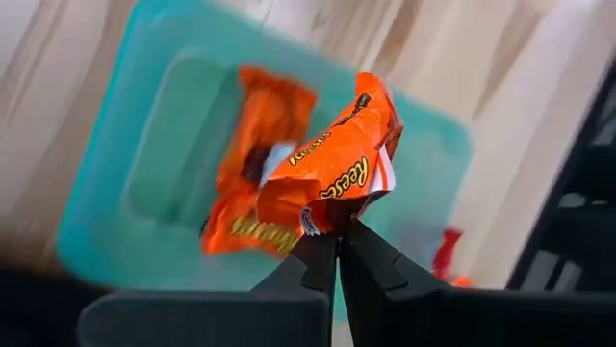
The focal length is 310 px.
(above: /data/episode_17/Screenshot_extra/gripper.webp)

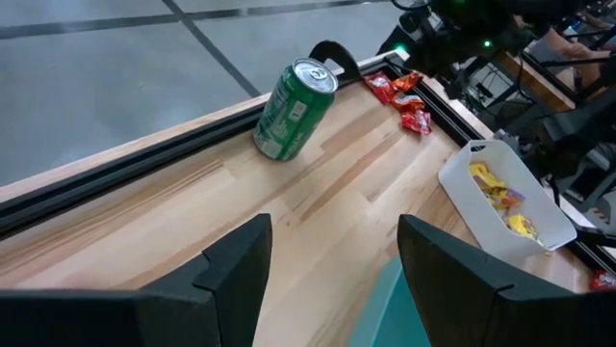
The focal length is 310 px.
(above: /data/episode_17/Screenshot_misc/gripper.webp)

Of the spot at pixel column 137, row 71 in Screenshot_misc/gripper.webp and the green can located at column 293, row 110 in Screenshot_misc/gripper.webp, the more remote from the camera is the spot at pixel column 137, row 71 in Screenshot_misc/gripper.webp.
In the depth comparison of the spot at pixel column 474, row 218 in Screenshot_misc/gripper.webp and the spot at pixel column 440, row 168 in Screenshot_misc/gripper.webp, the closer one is the spot at pixel column 474, row 218 in Screenshot_misc/gripper.webp.
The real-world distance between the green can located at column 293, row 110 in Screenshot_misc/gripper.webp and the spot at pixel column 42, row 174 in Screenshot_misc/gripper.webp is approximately 0.233 m.
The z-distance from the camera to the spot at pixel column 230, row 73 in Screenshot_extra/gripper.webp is 0.198 m.
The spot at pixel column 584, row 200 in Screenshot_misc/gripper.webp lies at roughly 1.801 m from the camera.
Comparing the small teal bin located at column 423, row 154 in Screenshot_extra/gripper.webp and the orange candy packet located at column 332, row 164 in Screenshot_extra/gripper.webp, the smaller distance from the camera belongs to the orange candy packet.
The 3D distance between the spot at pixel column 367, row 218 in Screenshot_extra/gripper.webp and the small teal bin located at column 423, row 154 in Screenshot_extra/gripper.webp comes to 0.070 m.
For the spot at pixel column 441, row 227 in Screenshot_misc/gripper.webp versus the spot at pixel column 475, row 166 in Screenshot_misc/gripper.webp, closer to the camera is the spot at pixel column 441, row 227 in Screenshot_misc/gripper.webp.
